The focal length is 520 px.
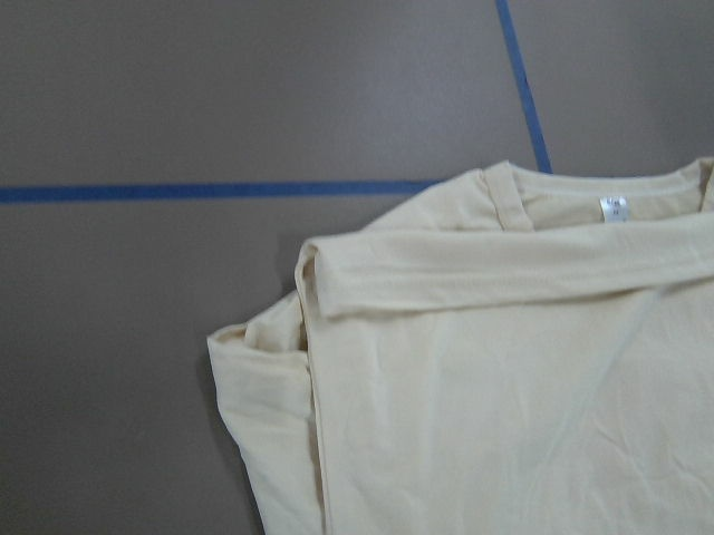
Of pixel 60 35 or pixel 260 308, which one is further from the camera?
pixel 60 35

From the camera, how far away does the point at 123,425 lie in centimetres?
25.7

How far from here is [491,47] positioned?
37.4cm

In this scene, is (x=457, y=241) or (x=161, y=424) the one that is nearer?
(x=161, y=424)

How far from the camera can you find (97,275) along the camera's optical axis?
276 millimetres

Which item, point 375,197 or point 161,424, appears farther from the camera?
point 375,197

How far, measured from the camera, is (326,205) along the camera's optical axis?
31.4cm

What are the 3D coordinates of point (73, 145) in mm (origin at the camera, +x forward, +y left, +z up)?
(294, 161, 71)

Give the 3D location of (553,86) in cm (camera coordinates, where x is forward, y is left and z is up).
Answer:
(37.5, -14.2, 13.3)

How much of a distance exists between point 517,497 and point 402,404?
0.080 meters

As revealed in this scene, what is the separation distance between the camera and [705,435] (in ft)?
1.034

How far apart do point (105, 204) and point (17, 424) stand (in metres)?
0.120

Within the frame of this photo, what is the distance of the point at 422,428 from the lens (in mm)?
274

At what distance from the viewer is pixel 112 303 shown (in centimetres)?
27.3

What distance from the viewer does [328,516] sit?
25.4 cm

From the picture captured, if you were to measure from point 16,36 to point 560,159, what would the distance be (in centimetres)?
35.3

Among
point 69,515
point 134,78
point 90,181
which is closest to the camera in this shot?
point 69,515

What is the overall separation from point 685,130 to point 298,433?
1.165 feet

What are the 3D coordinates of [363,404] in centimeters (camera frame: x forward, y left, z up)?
(27.1, -0.3, -7.0)

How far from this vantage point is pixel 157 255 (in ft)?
0.935

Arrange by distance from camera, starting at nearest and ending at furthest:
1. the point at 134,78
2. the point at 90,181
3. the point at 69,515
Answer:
1. the point at 69,515
2. the point at 90,181
3. the point at 134,78

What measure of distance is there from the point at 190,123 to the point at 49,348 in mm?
148
